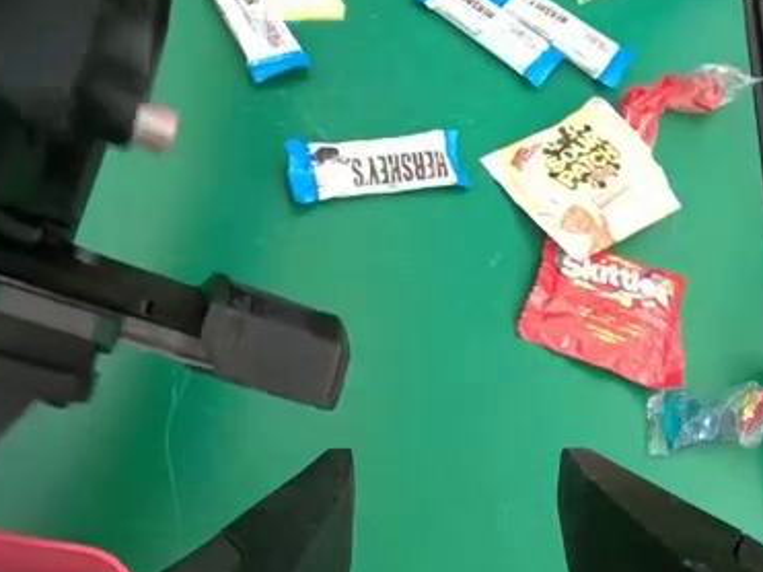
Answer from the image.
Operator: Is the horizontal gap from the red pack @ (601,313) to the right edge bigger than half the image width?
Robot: no
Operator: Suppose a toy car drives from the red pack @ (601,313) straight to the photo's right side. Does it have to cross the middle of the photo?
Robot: no
